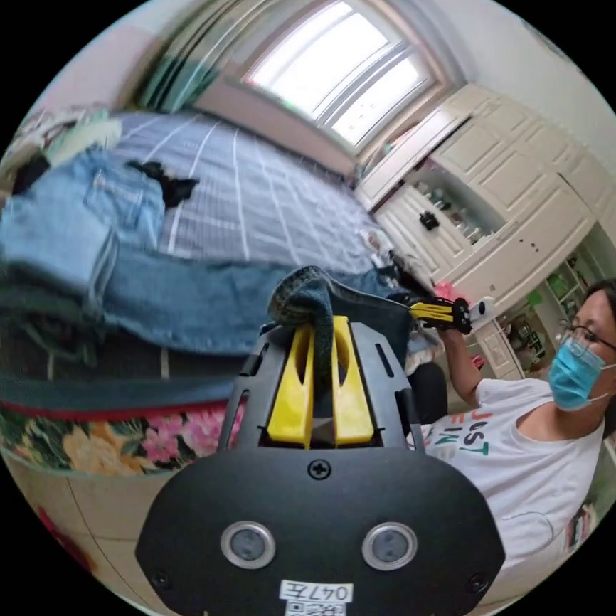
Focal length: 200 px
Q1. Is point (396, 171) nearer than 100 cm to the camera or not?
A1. no

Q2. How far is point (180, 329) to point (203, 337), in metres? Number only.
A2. 0.048

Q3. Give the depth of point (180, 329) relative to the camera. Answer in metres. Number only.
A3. 0.303

